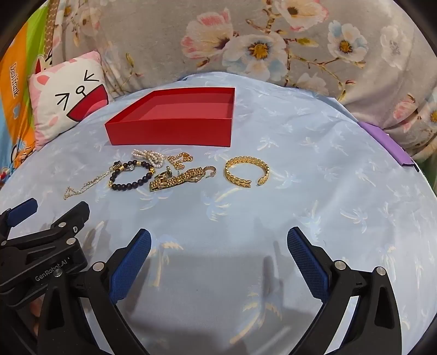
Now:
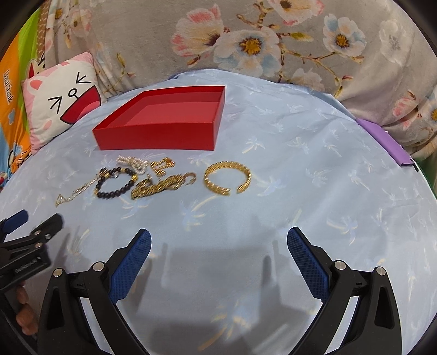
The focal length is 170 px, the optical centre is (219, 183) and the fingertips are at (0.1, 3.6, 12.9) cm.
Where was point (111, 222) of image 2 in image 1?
[129, 213]
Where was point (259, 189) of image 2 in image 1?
[277, 182]
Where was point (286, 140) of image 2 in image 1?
[297, 139]
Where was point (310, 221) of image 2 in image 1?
[326, 211]
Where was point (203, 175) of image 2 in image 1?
[224, 169]
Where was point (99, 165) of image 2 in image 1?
[111, 159]
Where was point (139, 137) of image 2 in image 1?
[155, 132]
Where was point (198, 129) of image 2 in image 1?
[215, 125]
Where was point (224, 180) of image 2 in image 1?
[244, 173]
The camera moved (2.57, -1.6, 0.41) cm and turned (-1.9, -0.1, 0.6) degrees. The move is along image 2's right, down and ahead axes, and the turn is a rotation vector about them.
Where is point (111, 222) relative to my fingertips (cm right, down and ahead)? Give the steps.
Match in image 1: (129, 213)
Lens distortion: too large to triangulate
Depth by eye ≈ 16.6 cm
Right of the camera ≈ -12.7 cm
Down from the camera ≈ 4.6 cm
Offset = (right, down, depth) - fingertips = (-12.7, 4.6, 16.6) - (0.1, 3.6, 12.9) = (-12.8, 1.0, 3.7) cm
Between the fingers? no
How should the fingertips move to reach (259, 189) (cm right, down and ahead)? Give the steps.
Match in image 1: (277, 182)
Lens distortion: too large to triangulate
Depth by eye ≈ 20.4 cm
Right of the camera = (x - centre x) * depth / focal length = (259 - 219) * 20.4 / 170 = 4.8 cm
Down from the camera = (y - centre y) * depth / focal length = (189 - 183) * 20.4 / 170 = 0.7 cm
Offset = (right, down, depth) - fingertips = (4.8, 0.7, 20.4) - (0.1, 3.6, 12.9) = (4.7, -2.9, 7.5) cm
Between the fingers? no
